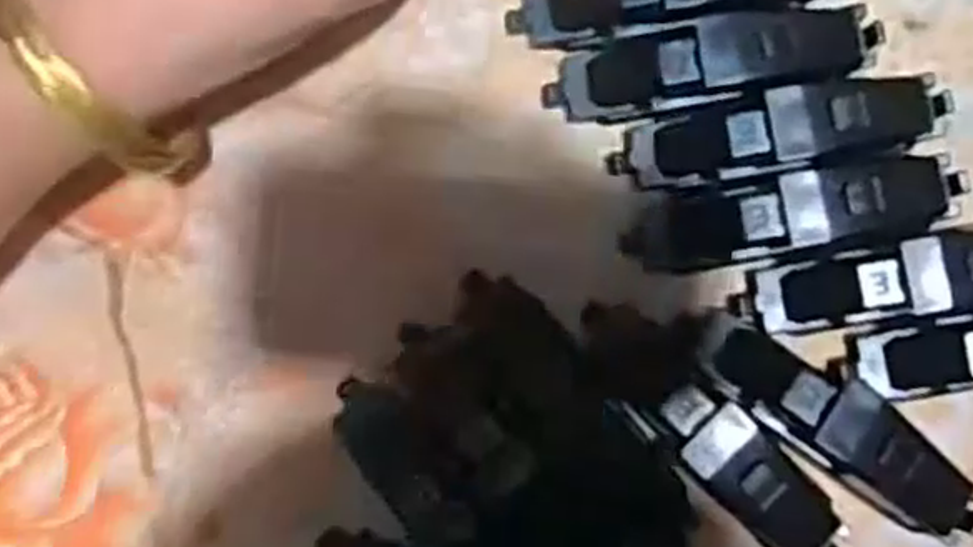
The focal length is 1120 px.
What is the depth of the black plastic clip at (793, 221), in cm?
27.4
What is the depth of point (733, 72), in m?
0.267
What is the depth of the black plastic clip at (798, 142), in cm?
27.4
